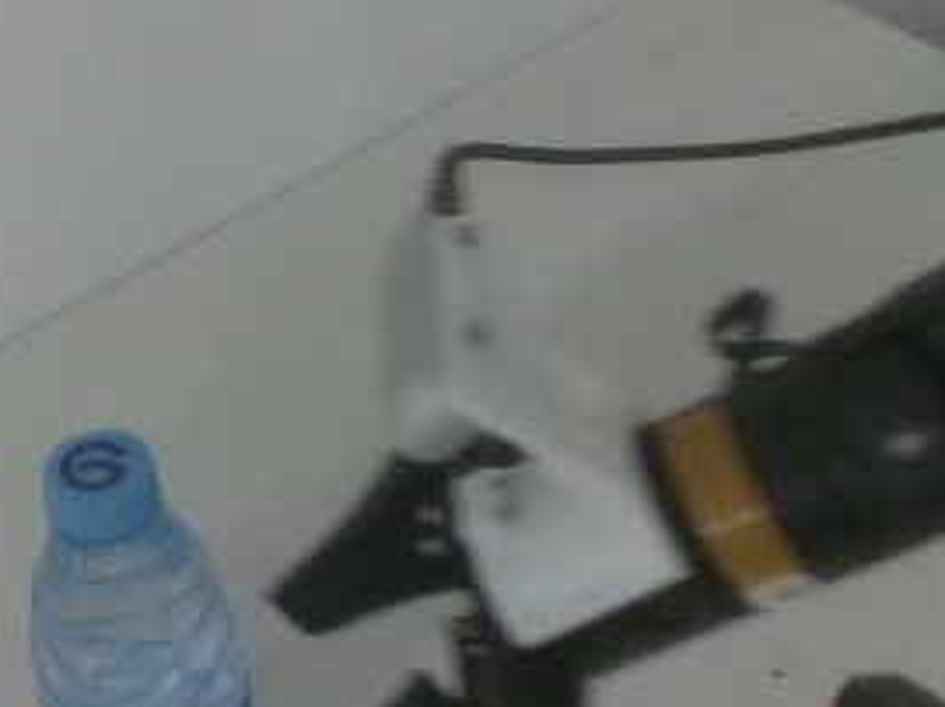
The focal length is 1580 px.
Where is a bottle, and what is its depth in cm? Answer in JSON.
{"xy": [138, 659], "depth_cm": 46.1}
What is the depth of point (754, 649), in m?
0.58
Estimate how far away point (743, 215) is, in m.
0.75
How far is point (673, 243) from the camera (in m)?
0.74
